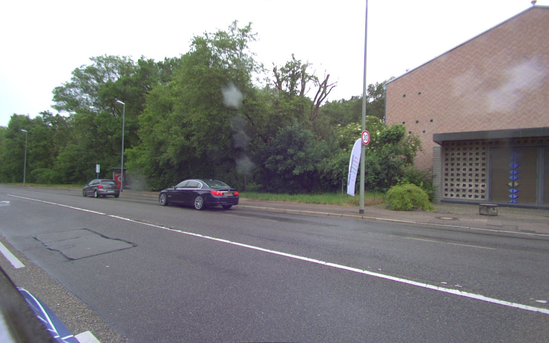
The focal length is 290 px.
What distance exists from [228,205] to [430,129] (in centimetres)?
1687

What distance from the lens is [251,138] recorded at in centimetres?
2171

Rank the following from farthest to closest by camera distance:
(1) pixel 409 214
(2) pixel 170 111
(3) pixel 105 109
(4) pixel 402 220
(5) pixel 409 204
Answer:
(3) pixel 105 109
(2) pixel 170 111
(5) pixel 409 204
(1) pixel 409 214
(4) pixel 402 220

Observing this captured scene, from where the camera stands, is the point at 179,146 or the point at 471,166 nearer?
the point at 471,166

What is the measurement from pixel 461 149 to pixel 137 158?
33382 millimetres

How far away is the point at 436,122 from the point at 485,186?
6.40m

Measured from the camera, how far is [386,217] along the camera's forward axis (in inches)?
432

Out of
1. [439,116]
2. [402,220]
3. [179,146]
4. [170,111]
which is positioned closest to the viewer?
[402,220]

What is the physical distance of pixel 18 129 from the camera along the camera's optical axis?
61856mm

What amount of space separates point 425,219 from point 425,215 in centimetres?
121

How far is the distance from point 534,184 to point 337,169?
10111 mm

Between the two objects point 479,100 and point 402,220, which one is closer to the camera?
point 402,220

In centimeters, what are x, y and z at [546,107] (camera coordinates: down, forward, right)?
(-370, 1729, 1674)

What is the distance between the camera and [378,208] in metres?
13.9

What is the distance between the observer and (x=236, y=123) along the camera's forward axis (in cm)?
2044

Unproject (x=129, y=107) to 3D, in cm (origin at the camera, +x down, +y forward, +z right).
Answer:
(-937, 4378, -2155)

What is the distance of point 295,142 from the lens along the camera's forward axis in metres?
20.0

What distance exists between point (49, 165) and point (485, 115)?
67.5 m

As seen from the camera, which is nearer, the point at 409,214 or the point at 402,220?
the point at 402,220

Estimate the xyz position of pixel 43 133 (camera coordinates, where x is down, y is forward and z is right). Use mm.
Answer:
(-6766, 54272, -43134)

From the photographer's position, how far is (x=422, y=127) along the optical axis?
21.5m

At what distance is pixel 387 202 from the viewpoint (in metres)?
16.2

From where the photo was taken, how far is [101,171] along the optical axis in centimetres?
4440
